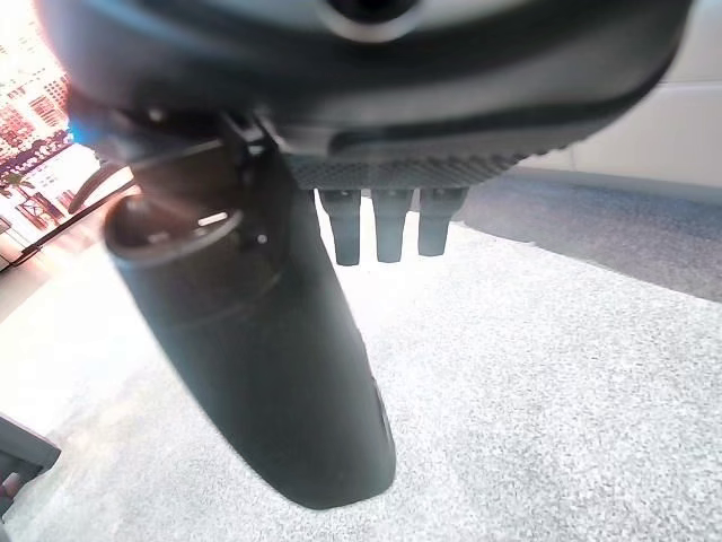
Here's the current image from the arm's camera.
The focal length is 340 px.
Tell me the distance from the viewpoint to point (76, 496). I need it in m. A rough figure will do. 0.71
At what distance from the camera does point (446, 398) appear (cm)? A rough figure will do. 46
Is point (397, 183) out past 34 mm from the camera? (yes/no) Yes
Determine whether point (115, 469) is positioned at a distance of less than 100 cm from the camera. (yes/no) Yes
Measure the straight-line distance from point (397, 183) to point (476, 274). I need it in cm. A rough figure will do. 55
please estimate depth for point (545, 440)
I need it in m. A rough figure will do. 0.37
